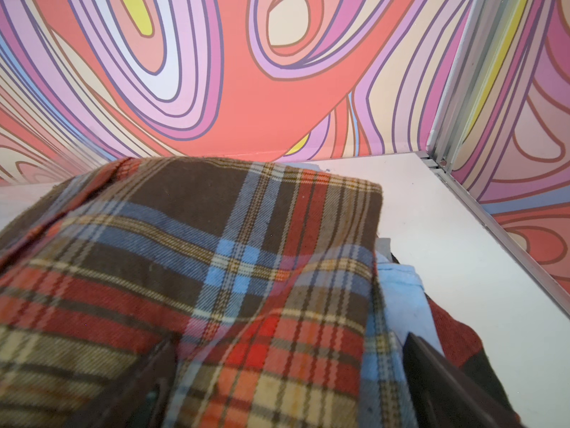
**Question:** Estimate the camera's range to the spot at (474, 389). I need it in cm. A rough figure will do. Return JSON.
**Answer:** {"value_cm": 6}

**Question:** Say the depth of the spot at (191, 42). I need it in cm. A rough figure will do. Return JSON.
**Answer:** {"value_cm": 34}

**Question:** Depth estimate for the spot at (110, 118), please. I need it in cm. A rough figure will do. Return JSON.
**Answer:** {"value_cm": 40}

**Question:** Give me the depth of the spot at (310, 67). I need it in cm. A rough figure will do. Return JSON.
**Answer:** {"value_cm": 36}

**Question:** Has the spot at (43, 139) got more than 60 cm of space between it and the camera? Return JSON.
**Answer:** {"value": false}

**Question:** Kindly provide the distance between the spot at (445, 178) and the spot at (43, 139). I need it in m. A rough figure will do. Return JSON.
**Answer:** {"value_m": 0.67}

